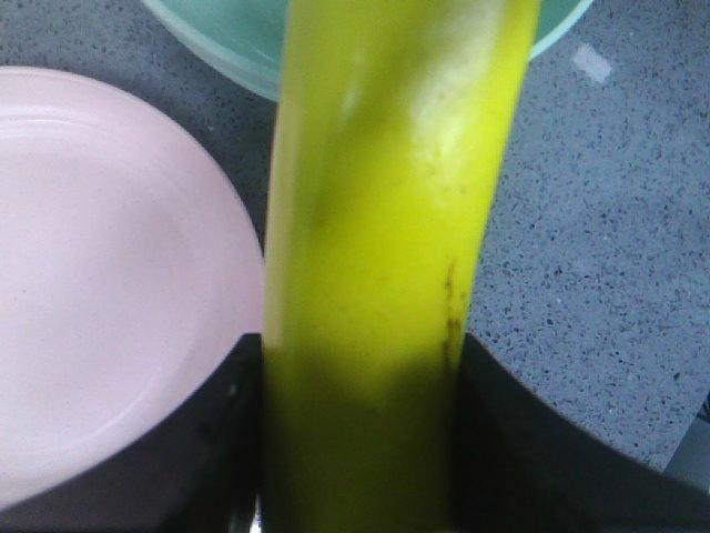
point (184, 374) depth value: 9.4 in
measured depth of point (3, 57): 9.7 in
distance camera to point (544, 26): 7.8 in
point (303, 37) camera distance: 3.5 in
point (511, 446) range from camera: 2.8 in
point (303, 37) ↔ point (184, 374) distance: 7.4 in
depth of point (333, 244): 3.5 in
